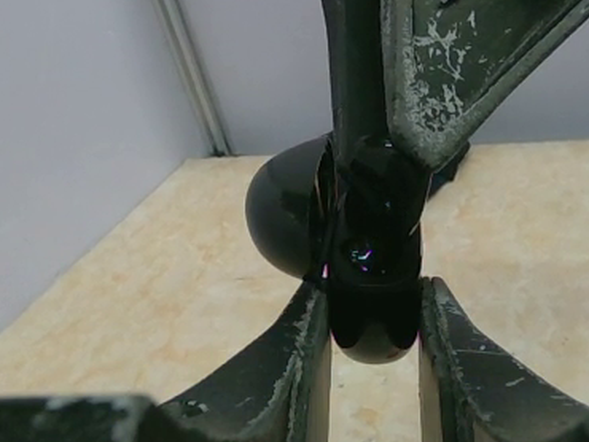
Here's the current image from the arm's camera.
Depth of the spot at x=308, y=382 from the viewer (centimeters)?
about 9.7 cm
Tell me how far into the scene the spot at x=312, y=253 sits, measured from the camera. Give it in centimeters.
about 13.5 cm
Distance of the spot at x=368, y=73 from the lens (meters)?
about 0.133 m
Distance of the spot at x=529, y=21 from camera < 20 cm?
yes
